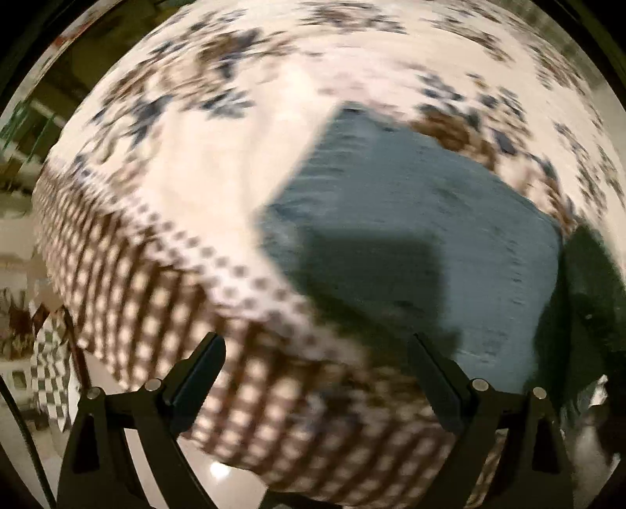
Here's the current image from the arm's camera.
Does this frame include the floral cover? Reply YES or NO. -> YES.
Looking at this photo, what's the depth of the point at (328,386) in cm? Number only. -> 18.4
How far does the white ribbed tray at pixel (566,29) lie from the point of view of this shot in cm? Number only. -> Not visible.
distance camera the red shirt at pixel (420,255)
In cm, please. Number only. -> No red shirt in view.
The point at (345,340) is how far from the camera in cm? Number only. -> 19.0
